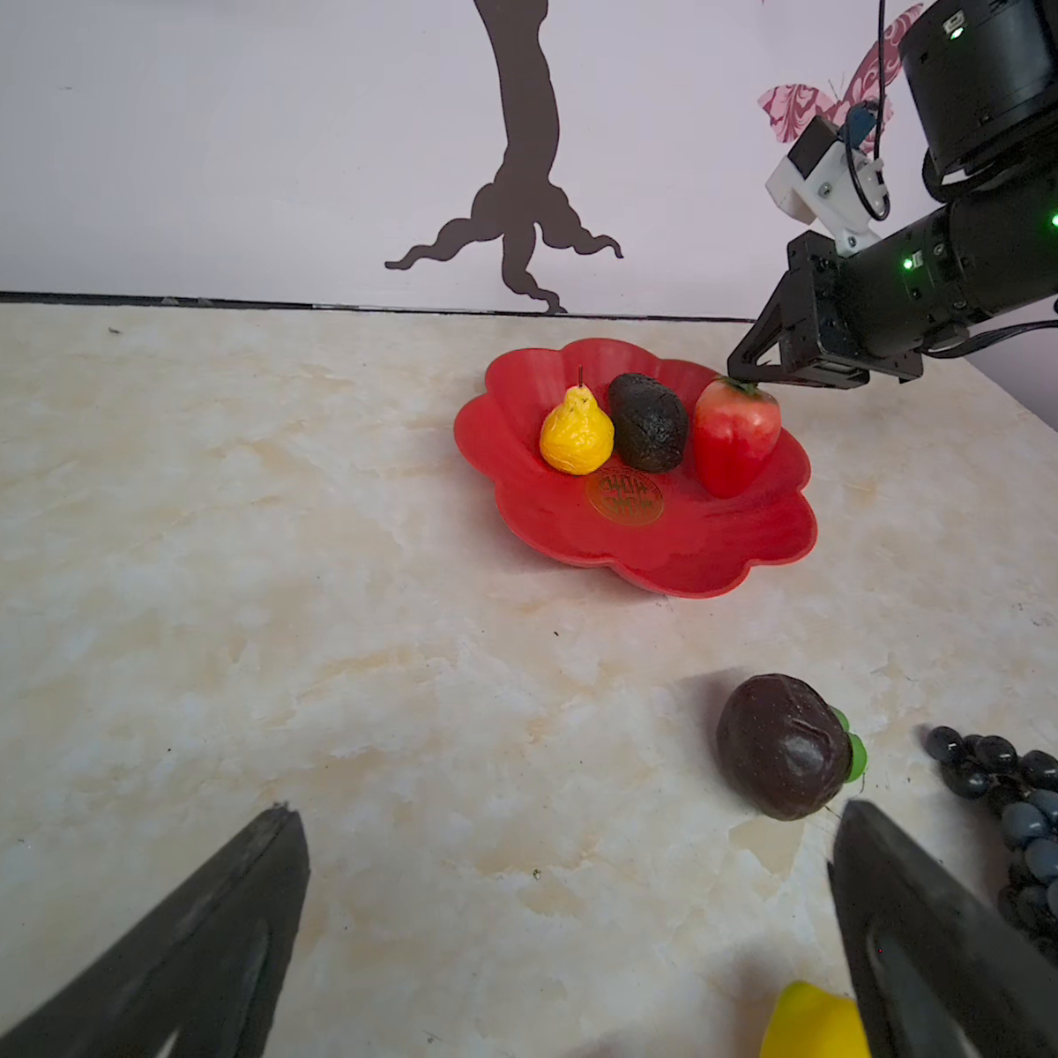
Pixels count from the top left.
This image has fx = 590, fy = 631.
With x increasing rightward, is the step dx from the image centre to the dark wrinkled fruit @ [785, 747] positive?
yes

Suppose a depth sensor read the avocado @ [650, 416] as exactly as far away as the dark wrinkled fruit @ [785, 747], and the reading for the dark wrinkled fruit @ [785, 747] was accurate. Was the reading for the avocado too high or too low?
too low

If the robot collected items in top-down order as shown in the photo, which of the avocado or the dark wrinkled fruit @ [785, 747] would be collected earlier?
the avocado

